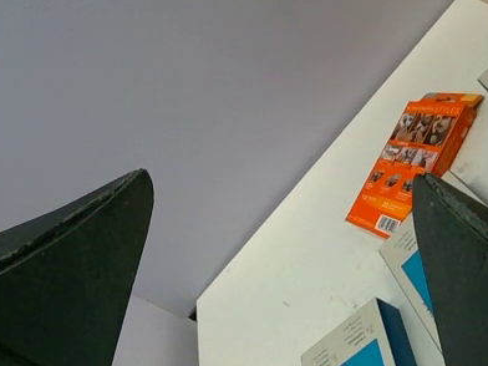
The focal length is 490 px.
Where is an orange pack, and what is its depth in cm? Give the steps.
Pixel: (428, 136)
Opposite edges: (376, 233), (450, 93)
Size in the image = sqrt((450 - 376)^2 + (233 - 93)^2) = 158 px
True size ≈ 19.2 cm
Depth = focal length * true size / size in the image = 490 * 19.2 / 158 = 59.5 cm
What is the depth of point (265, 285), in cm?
70.7
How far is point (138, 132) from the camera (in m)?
0.70
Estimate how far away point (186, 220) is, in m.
0.79
